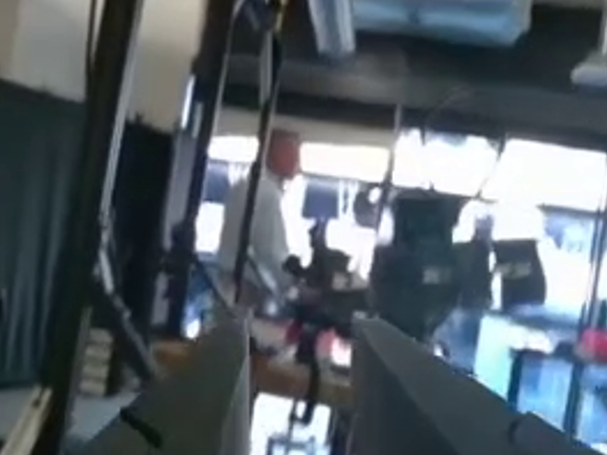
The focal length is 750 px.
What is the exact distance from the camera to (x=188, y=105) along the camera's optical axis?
3970 mm

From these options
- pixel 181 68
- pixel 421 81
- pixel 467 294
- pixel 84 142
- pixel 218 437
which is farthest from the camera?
pixel 421 81

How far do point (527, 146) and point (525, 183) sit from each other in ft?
0.747

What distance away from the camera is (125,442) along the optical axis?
68mm

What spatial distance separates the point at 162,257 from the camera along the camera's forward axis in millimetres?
3285

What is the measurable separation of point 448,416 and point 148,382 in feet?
2.542

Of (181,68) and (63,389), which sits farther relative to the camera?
(181,68)

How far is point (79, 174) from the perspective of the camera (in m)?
0.803

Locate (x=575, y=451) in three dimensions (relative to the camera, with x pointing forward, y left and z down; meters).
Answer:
(0.071, -0.025, 0.021)

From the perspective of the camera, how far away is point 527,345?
15.067ft

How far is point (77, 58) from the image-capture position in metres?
4.570

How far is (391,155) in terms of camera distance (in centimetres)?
478.2

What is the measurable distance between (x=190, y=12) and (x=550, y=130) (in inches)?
89.88

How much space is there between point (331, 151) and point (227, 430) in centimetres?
476.9

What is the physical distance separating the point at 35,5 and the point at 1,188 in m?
1.136

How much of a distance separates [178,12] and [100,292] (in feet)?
11.834

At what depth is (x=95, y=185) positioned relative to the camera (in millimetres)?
805

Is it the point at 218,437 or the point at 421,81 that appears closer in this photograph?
the point at 218,437

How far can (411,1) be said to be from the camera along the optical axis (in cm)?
439.5

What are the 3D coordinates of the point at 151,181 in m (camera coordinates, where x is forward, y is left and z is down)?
(3.495, 0.723, -0.217)

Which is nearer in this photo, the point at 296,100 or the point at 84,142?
the point at 84,142

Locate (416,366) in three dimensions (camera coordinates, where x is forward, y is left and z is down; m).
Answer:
(0.092, -0.013, 0.017)

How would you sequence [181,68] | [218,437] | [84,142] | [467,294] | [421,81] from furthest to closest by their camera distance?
[421,81], [181,68], [84,142], [467,294], [218,437]
